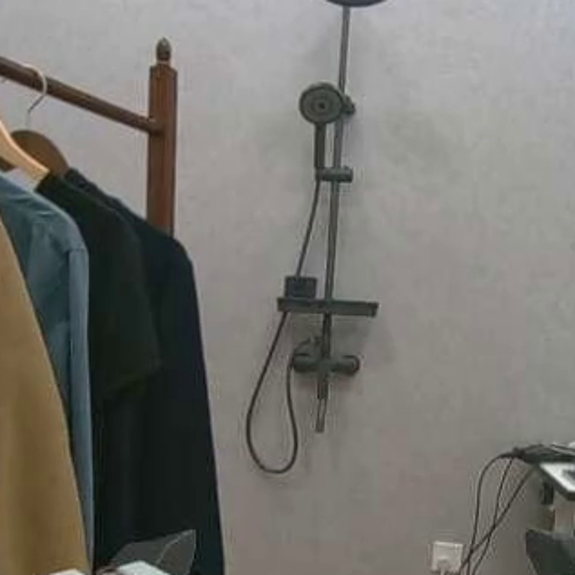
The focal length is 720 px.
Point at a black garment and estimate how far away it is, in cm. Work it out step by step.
Pixel: (124, 338)
Edges: (86, 194), (135, 510)
Span in the image = √((135 − 86)² + (510 − 194)²) = 320 px
Real span ≈ 41.8 cm
Depth = focal length × real span ÷ span in the image = 720 × 41.8 ÷ 320 = 94.0 cm
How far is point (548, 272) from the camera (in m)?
2.032
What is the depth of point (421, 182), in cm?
202.1
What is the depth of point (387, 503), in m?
2.117
